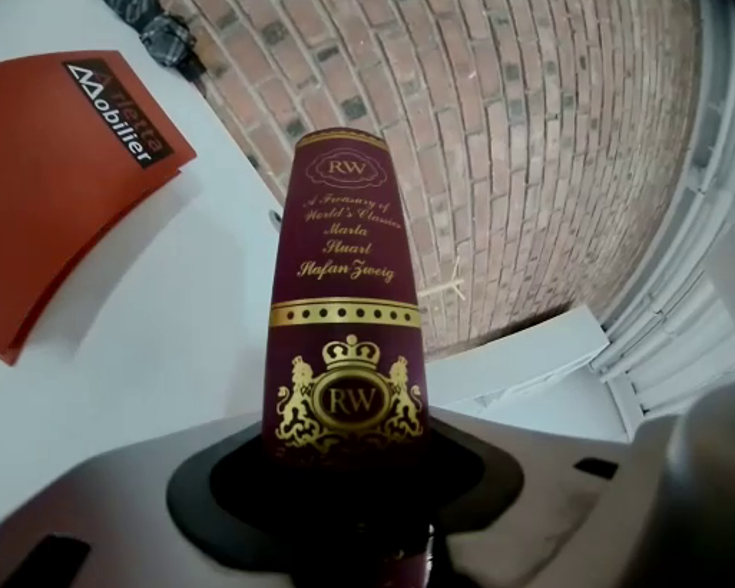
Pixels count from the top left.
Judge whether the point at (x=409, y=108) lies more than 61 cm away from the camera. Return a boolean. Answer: False
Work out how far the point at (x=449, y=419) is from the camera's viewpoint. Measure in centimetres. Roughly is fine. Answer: It's about 8 cm away.
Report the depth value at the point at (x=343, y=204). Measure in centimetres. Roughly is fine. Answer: I'd estimate 9 cm.
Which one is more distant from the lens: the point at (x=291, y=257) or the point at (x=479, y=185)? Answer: I'd go with the point at (x=479, y=185).
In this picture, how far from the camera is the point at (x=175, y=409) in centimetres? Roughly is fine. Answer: I'd say 12 cm.
